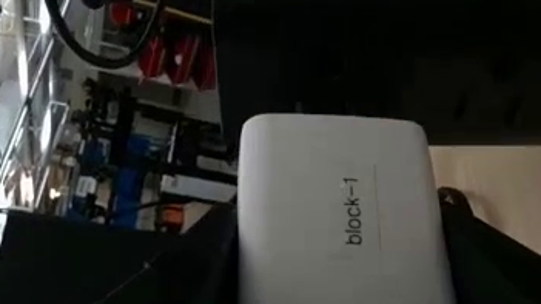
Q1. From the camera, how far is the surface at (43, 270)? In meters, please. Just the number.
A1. 3.072

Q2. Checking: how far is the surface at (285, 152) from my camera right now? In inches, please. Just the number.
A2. 3.7

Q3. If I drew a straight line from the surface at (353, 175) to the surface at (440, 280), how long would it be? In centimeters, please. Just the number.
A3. 2.3

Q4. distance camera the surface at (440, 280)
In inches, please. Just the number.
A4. 3.3

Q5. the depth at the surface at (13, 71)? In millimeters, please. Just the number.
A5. 4929

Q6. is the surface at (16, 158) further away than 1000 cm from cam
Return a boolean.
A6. False

